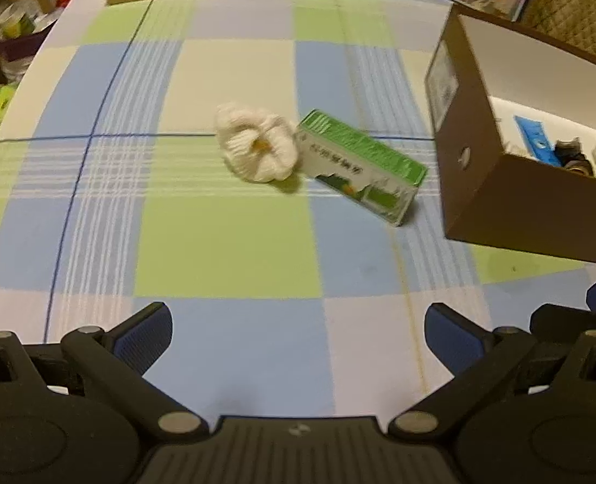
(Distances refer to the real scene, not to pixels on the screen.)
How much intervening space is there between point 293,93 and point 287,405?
32.2cm

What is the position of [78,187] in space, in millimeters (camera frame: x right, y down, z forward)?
(-204, -48, 337)

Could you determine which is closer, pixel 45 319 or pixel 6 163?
pixel 45 319

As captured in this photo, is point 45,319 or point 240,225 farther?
point 240,225

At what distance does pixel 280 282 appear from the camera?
317 mm

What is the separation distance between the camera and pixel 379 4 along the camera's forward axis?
56.4 centimetres

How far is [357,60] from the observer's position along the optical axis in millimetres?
474

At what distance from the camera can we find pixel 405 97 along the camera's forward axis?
0.45m

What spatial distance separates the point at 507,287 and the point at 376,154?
0.17 metres

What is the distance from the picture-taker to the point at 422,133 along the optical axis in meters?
0.42

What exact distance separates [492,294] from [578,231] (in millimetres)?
106

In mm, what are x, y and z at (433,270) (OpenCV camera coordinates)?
(116, 26, 336)

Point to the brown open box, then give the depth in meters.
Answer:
[549, 210], 0.297 meters

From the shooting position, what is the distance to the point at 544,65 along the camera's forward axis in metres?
0.41

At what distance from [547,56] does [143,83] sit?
0.49 m

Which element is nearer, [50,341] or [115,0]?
[50,341]

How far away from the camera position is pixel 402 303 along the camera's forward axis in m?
0.32

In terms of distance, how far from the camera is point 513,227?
32.4 cm
